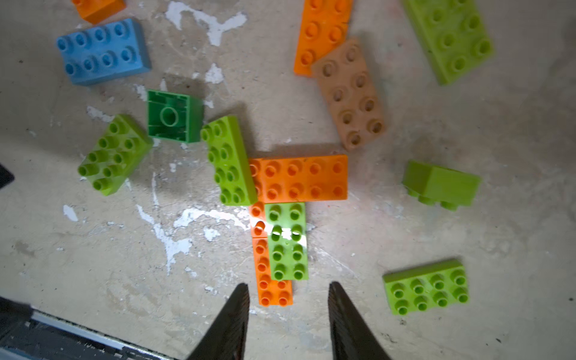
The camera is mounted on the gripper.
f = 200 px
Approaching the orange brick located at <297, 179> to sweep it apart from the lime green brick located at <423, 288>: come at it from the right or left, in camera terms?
right
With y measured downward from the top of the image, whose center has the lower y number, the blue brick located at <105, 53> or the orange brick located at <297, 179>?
the blue brick
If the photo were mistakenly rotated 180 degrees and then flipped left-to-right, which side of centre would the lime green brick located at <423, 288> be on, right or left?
right
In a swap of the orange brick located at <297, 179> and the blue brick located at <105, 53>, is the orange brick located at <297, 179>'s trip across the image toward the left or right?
left
